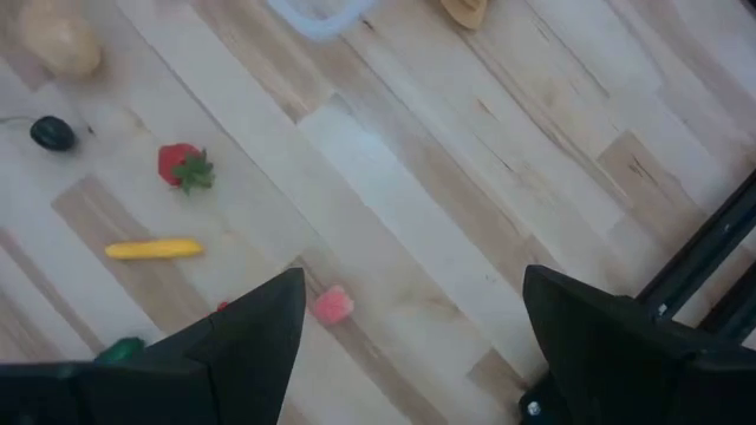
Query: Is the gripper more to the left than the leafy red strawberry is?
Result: no
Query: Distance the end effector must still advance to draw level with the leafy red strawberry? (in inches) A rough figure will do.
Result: 7
